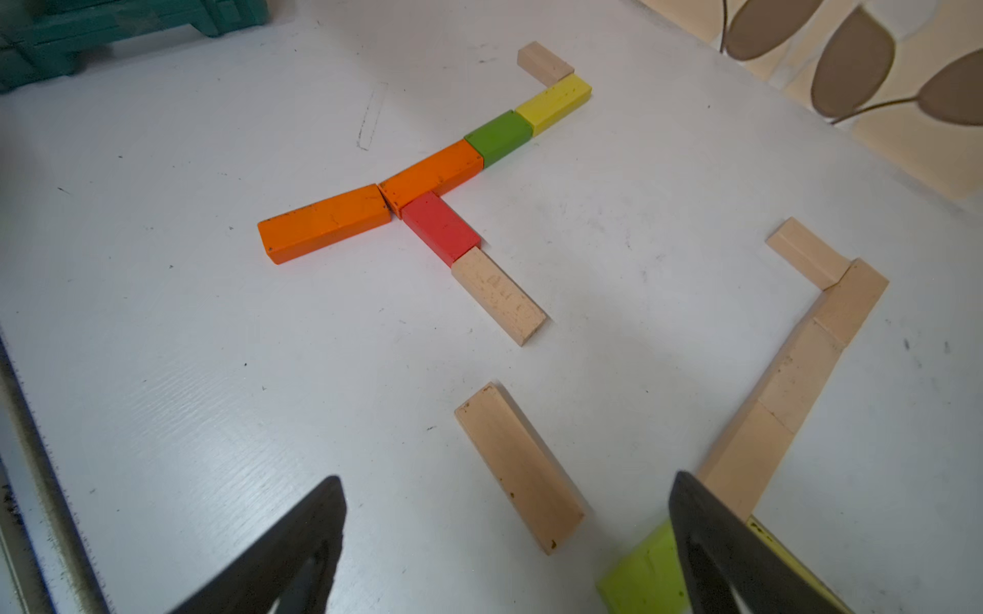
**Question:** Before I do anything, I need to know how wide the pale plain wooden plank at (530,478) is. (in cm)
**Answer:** about 3.3 centimeters

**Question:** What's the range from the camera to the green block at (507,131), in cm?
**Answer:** about 32.7 centimeters

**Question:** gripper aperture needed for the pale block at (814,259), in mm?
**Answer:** about 33 millimeters

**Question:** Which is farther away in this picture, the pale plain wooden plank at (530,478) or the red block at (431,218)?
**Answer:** the red block

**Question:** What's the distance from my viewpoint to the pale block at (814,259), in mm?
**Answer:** about 299 millimeters

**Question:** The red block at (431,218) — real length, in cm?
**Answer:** about 6.0 centimeters

